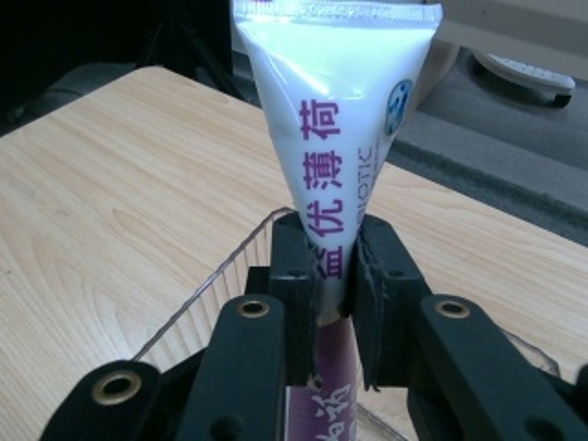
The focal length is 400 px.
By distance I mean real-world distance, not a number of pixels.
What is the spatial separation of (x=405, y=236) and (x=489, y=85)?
1552 millimetres

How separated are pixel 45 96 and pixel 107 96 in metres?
1.199

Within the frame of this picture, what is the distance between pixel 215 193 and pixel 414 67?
26.0 centimetres

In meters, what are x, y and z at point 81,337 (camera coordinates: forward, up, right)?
(0.241, -0.071, -0.129)

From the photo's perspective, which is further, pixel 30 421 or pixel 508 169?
pixel 508 169

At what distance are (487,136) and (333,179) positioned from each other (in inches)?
57.27

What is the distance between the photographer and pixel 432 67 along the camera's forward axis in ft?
4.643

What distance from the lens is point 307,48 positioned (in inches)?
3.03

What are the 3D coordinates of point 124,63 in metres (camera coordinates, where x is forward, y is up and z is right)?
(1.472, 0.584, -0.631)

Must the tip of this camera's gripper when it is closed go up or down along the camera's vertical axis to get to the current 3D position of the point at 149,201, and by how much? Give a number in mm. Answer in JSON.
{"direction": "up", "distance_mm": 24}

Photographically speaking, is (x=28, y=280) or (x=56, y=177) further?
(x=56, y=177)

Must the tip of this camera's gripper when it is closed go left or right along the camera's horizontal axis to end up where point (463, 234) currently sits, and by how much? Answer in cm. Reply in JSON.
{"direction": "right", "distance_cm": 12.2}

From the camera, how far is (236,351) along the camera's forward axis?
0.199 ft

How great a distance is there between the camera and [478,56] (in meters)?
1.547

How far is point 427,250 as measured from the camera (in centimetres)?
29.4

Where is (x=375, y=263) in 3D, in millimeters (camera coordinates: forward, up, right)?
(84, -9, 17)

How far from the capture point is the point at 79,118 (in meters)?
0.389

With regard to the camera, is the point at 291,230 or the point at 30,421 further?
the point at 30,421

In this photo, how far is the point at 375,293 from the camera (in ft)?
0.261

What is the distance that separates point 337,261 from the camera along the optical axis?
9.3cm

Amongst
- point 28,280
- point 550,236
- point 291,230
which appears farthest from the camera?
point 550,236

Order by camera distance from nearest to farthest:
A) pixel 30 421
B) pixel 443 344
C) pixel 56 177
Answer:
pixel 443 344 < pixel 30 421 < pixel 56 177

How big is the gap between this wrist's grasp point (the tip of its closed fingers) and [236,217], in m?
0.204

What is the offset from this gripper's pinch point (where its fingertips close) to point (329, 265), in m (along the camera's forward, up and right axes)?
(-0.020, -0.002, 0.000)

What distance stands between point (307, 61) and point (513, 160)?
4.593ft

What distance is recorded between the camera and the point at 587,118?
1451mm

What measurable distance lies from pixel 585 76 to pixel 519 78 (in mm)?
472
